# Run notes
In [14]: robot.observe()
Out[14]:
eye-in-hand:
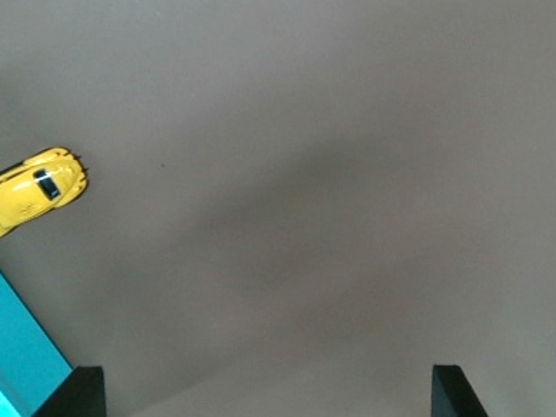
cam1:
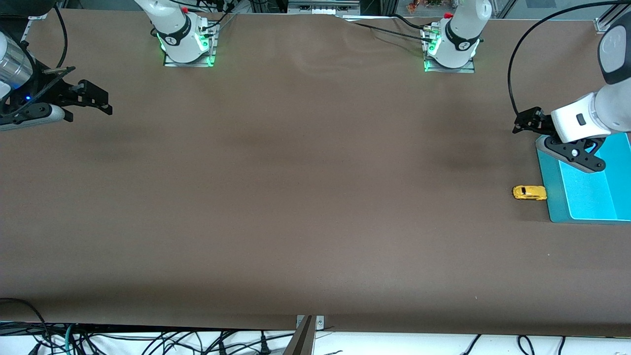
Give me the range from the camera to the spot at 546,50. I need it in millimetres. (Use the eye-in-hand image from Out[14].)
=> 464
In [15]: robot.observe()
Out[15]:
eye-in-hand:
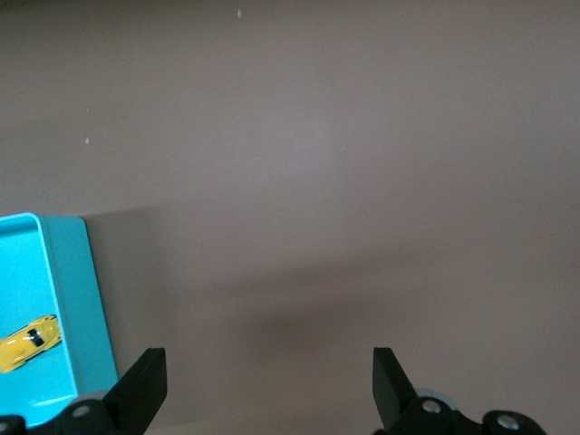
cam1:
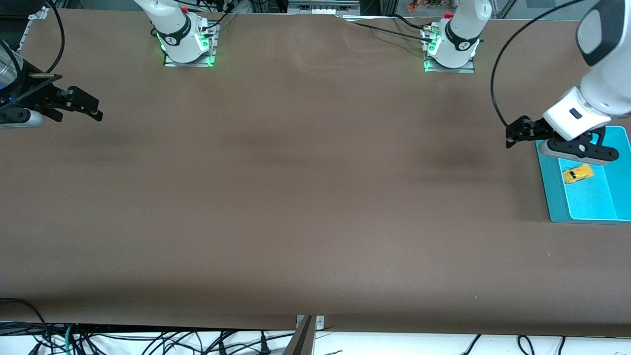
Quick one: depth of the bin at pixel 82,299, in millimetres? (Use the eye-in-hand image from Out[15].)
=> 471
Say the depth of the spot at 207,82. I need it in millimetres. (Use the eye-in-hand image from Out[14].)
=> 455
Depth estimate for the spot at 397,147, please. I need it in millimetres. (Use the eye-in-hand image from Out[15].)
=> 496
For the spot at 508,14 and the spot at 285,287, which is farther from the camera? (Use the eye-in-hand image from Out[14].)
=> spot at 285,287
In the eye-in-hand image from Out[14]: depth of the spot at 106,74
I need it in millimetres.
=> 447
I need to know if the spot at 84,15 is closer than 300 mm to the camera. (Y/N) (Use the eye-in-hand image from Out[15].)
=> N
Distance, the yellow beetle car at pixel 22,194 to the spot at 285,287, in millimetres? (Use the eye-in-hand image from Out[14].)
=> 240
